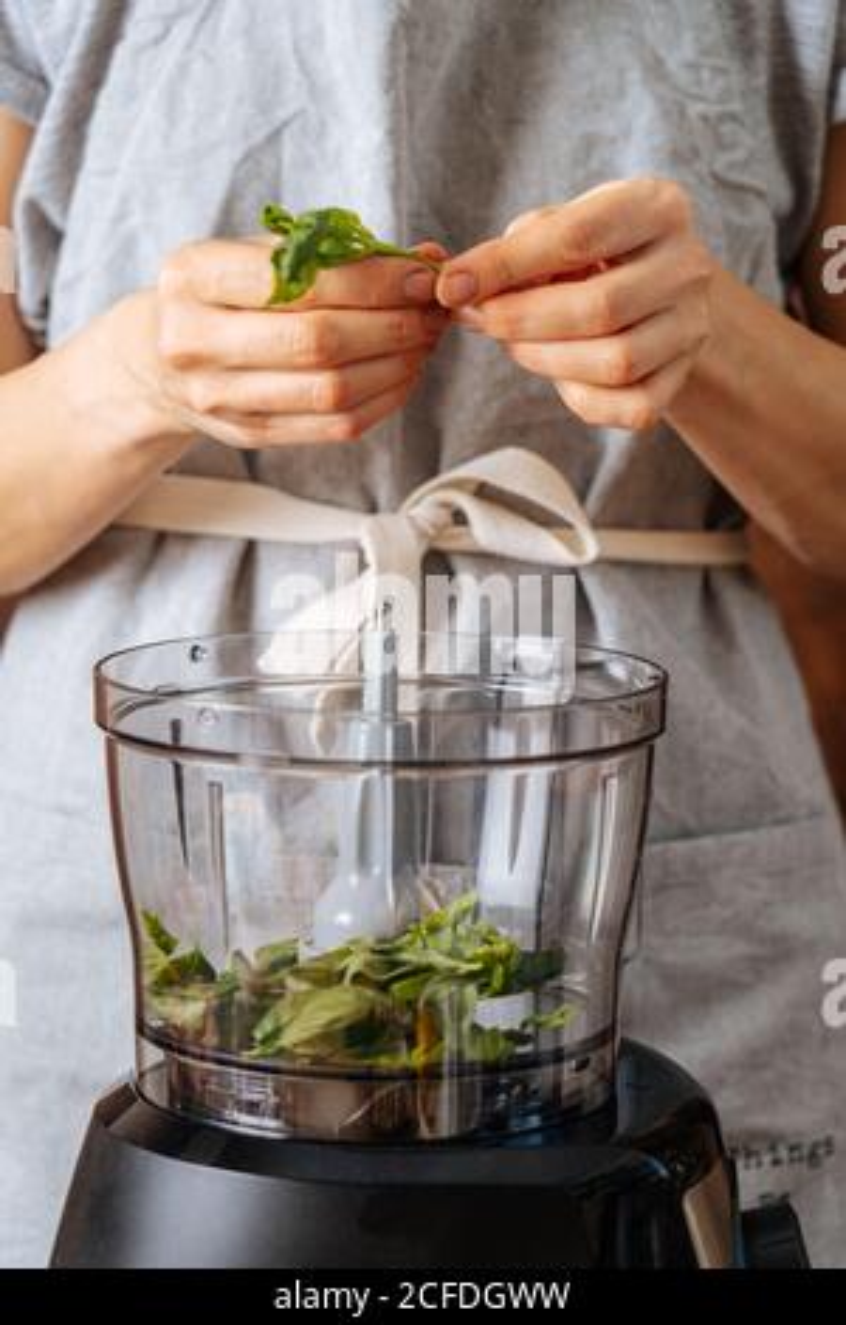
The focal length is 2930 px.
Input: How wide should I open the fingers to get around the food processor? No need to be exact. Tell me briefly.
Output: Best guess: 22 centimeters.
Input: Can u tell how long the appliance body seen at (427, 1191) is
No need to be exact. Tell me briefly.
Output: It measures roughly 22 centimeters.
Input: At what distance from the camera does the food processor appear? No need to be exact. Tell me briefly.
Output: Somewhere near 94 centimeters.
